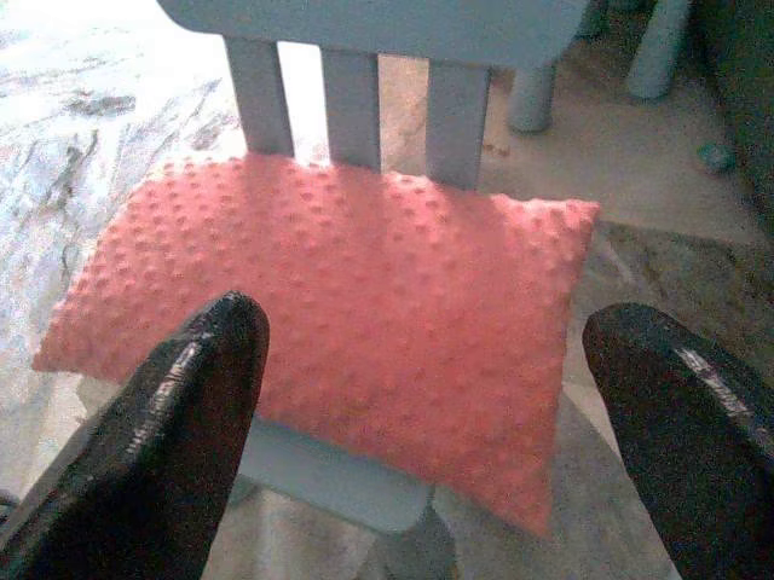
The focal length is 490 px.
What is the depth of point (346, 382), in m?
0.328
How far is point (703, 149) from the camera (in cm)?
89.3
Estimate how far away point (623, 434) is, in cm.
9.2
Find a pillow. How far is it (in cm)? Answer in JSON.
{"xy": [351, 308], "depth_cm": 34.0}
